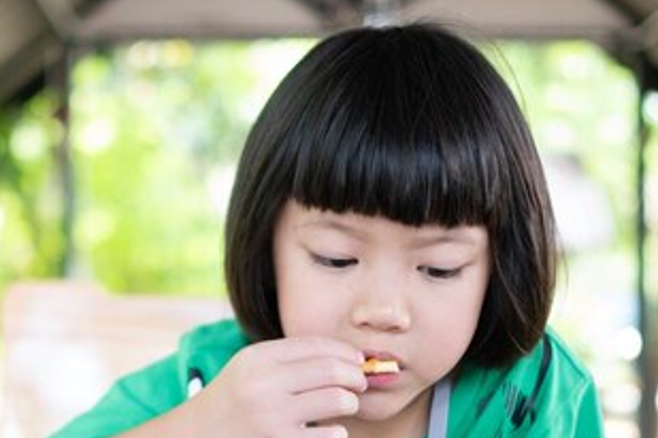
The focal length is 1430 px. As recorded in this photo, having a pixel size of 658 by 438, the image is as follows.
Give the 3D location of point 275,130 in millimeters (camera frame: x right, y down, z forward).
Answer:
(-41, -68, 1105)

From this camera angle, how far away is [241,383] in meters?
0.91

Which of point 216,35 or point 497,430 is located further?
point 216,35

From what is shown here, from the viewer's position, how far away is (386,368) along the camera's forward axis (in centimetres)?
99

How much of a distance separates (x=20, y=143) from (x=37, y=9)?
1.14 m

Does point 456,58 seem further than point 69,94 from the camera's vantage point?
No

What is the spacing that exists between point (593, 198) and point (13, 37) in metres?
5.09

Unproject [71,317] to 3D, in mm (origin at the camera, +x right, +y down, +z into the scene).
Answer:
(-405, 155, 2216)

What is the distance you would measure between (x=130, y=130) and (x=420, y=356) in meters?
12.9

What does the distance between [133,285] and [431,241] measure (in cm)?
1197

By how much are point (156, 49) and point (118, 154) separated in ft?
9.41

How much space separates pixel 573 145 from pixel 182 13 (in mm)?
8516

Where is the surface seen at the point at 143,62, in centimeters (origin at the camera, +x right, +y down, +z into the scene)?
(-200, -169, 1542)

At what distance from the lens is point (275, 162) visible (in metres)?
1.09

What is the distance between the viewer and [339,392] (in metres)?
0.92

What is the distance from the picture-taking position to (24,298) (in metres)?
2.25

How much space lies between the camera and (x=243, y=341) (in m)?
1.25

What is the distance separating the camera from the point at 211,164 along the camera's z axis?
15.4 m

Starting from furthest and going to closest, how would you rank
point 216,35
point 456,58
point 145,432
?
point 216,35
point 456,58
point 145,432

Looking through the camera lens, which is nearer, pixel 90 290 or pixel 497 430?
pixel 497 430

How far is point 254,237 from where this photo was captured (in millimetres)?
1141

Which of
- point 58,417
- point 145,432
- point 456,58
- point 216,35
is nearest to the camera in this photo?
point 145,432

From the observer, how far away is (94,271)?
41.2 ft
